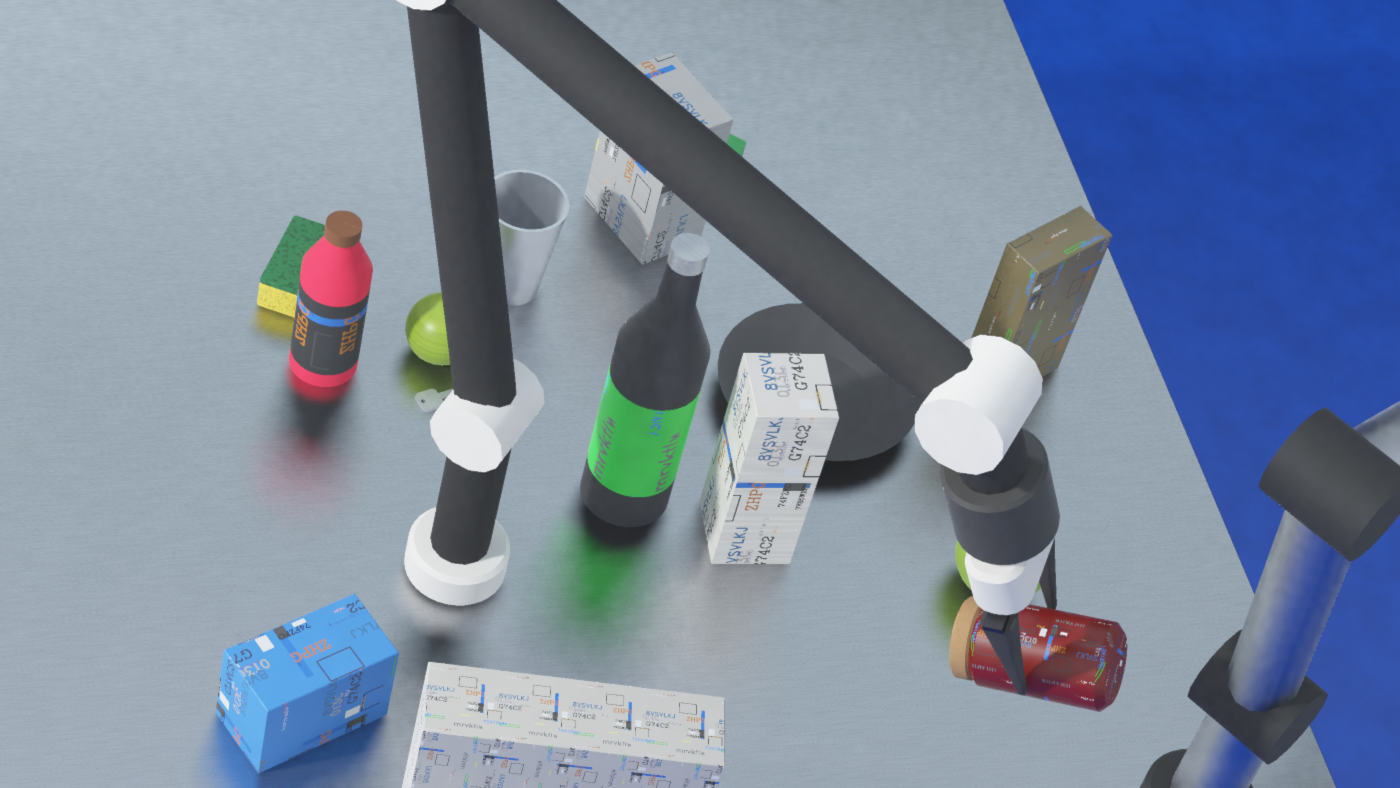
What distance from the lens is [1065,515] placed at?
108.94 inches

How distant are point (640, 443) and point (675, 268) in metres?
0.182

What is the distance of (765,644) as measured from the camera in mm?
2612

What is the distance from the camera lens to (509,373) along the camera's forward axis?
2.418m

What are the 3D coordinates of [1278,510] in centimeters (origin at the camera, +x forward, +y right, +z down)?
(364.7, 66.1, 13.3)

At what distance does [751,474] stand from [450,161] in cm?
44.0

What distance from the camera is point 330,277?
2612 mm

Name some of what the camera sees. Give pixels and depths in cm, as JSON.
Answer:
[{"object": "box", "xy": [1044, 286], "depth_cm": 273.1}, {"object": "jar", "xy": [1049, 656], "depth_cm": 230.9}]

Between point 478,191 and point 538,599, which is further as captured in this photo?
point 538,599

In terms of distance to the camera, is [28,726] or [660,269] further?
[660,269]

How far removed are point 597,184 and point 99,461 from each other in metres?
0.543

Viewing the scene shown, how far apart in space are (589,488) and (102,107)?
0.597 m

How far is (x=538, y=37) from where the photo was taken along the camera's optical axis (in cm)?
213.4

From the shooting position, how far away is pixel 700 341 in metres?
2.533

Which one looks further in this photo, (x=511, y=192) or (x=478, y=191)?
(x=511, y=192)

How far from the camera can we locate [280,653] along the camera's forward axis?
2.413 metres

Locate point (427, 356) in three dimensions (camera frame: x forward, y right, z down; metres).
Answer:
(2.717, -0.232, -0.032)

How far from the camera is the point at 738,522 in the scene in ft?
8.588
